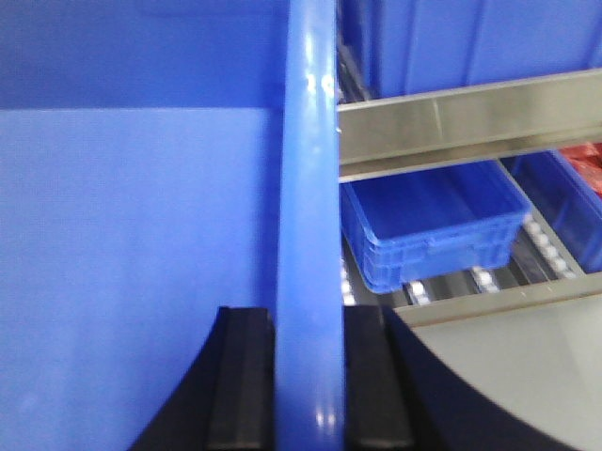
| foreground pick, the point at x=237, y=428 vs the point at x=231, y=162 | the point at x=237, y=428 |
| camera-to-point at x=42, y=404 distance | 25 centimetres |
| depth of the point at x=100, y=387 | 25 centimetres |
| estimated depth of the point at x=506, y=239 | 92 centimetres |
| the point at x=320, y=145 depth | 14 centimetres |
